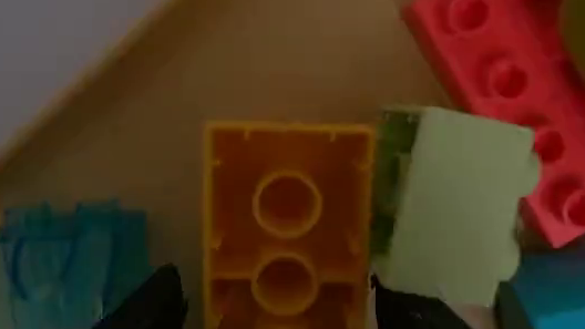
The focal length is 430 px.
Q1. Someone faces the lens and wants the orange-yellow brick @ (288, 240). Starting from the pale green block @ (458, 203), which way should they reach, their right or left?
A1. Right

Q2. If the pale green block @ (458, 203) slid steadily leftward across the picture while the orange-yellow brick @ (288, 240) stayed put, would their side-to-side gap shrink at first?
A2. Yes

